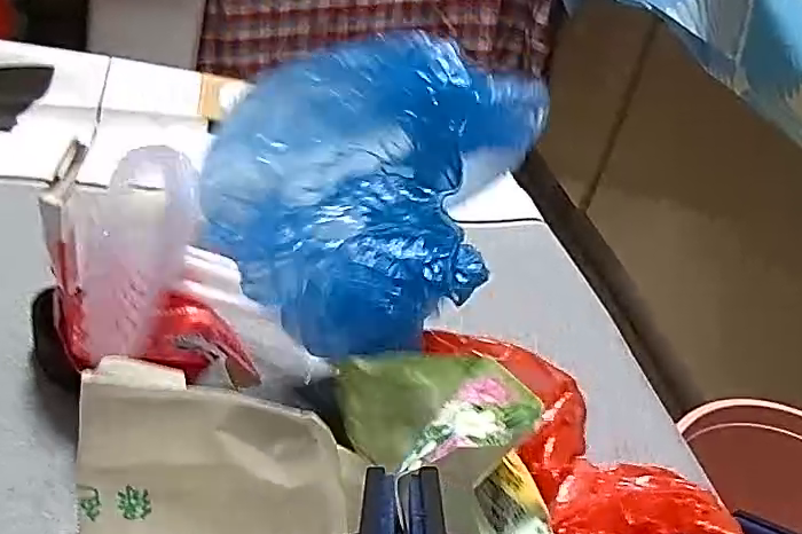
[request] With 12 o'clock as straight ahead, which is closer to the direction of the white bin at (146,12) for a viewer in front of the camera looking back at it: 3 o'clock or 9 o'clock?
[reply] 3 o'clock
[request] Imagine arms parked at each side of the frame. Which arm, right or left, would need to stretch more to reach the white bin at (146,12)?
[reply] right
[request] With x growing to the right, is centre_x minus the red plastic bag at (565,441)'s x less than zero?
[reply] yes
